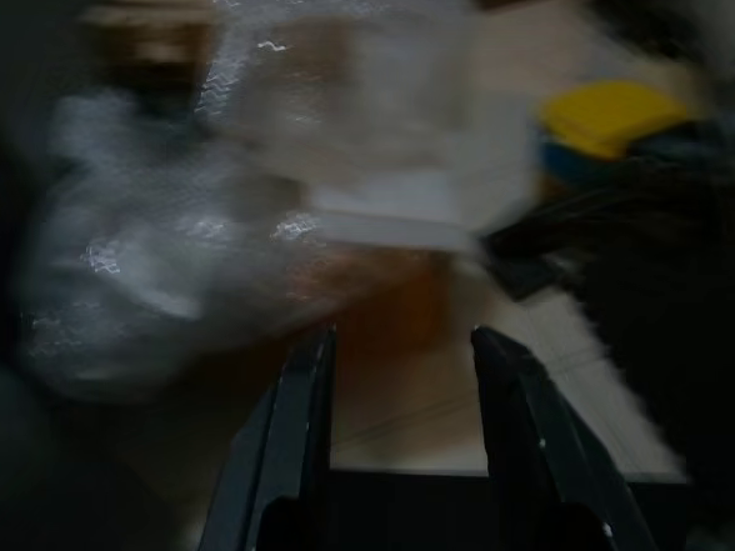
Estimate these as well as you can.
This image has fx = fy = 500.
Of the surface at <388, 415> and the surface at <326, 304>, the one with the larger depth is the surface at <388, 415>.
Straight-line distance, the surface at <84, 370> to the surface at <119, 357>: 0.043 m.
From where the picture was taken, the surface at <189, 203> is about 0.633 m away.
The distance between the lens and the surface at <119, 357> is 0.603 m.
